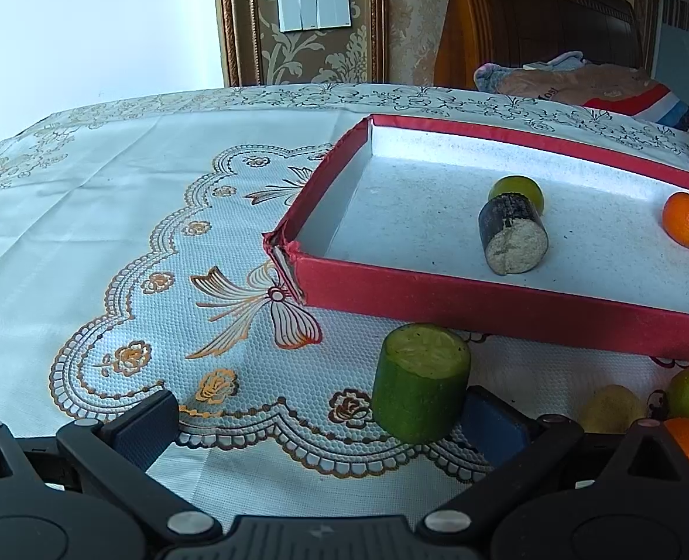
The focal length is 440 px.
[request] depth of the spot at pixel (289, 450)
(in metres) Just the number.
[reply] 0.141
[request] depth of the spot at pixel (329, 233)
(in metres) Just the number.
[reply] 0.237
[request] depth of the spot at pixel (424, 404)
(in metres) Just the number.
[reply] 0.132
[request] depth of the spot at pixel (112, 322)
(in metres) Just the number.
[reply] 0.189
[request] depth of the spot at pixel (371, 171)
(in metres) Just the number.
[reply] 0.309
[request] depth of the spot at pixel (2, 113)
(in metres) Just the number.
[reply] 0.569
